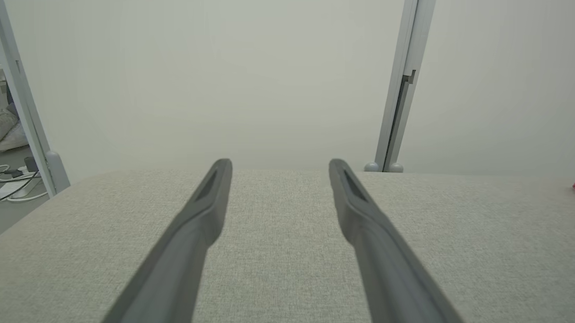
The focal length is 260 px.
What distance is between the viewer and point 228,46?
617 millimetres

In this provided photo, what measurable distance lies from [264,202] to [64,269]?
224 mm

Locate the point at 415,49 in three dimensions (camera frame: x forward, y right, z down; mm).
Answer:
(606, 310, -272)

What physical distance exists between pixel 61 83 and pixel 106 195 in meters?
0.531

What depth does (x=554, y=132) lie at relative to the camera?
686mm

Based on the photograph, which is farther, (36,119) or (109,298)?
(36,119)

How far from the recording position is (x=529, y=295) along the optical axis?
22.7 cm

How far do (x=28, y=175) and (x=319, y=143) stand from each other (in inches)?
51.00

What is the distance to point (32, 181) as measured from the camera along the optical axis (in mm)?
1076

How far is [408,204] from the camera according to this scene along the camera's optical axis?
353mm

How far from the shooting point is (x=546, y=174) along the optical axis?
74.3 centimetres

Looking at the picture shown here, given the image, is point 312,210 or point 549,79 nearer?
point 312,210

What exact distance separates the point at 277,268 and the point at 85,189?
0.348 m

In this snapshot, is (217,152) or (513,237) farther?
(217,152)

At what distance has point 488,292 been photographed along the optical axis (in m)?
0.230

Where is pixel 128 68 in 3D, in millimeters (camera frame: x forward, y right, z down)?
(650, -414, -244)

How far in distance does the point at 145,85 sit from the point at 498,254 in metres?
0.785

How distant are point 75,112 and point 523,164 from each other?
1319 mm

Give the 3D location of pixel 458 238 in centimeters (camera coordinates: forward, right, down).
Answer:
(29.1, 19.3, 8.8)

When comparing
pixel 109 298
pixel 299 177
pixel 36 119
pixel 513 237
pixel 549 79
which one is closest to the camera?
pixel 109 298

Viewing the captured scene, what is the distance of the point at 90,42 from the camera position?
2.039 feet

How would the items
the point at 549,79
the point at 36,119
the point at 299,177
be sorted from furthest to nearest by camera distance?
the point at 36,119 > the point at 549,79 > the point at 299,177

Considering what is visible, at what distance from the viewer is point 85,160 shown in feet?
2.599
